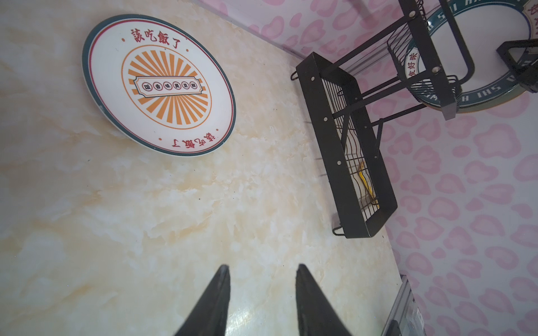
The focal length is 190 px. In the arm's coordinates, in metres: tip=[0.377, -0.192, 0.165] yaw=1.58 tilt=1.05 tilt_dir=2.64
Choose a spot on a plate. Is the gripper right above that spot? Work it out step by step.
Plate: pixel (157, 82)
Going straight down, the gripper lands at: (165, 264)
Gap right in the picture ≈ -0.047 m
Gap up in the picture ≈ 0.205 m
Picture right, in the arm's axes = (cos(yaw), sin(yaw)) = (cos(1.58), sin(1.58)) = (-0.009, 1.000)
Picture up, in the arm's axes = (-sin(yaw), cos(yaw)) = (-1.000, -0.009)
Move = gap right × picture right + gap up × picture up = -0.047 × (-0.009, 1.000) + 0.205 × (-1.000, -0.009) = (-0.205, -0.049) m
New position = tip + move = (0.377, -0.192) + (-0.205, -0.049) = (0.172, -0.241) m
Length of the move = √((-0.205)² + (-0.049)²) = 0.211 m
Lined up (within 0.02 m)? 0.211 ≥ 0.02, so no
